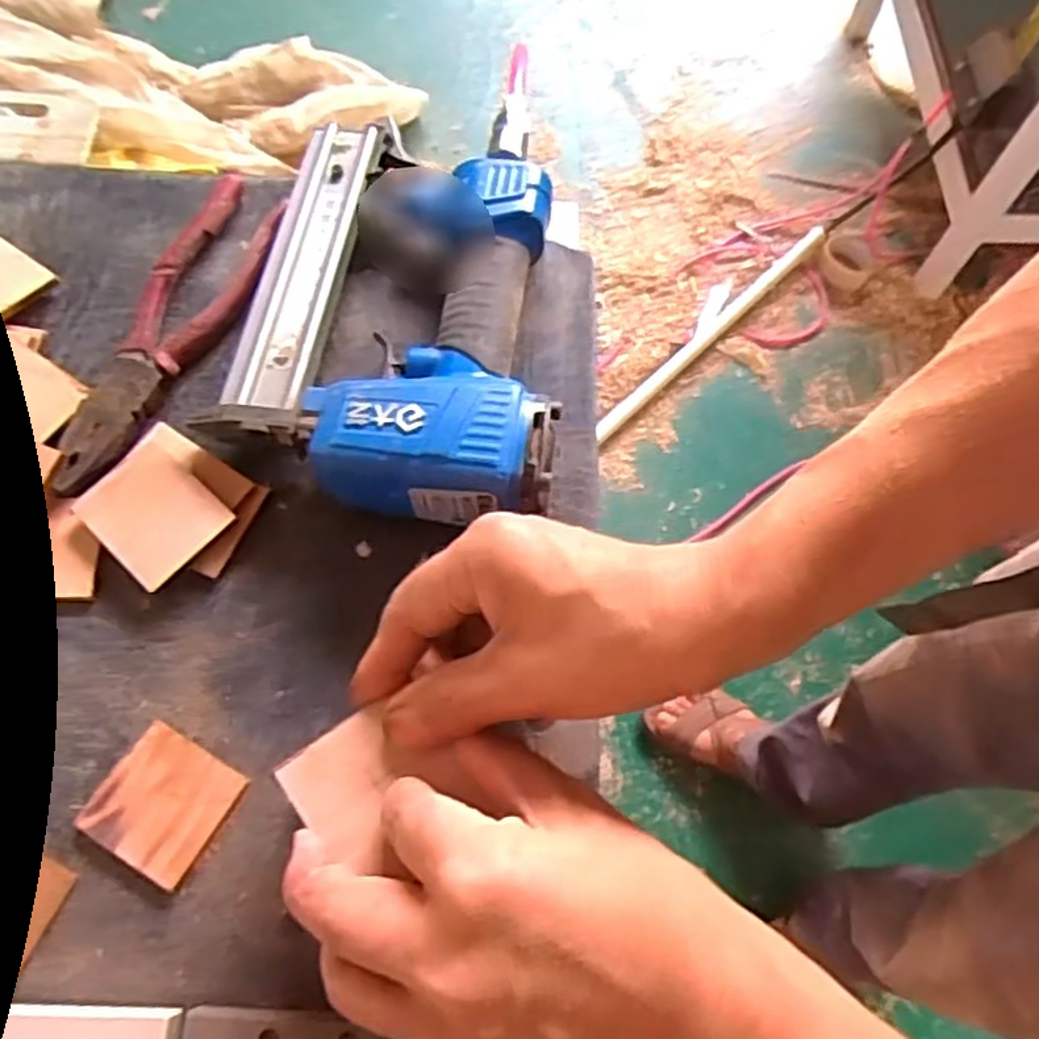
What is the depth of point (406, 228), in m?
0.397
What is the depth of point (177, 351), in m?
0.429
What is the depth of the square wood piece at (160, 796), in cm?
35.6
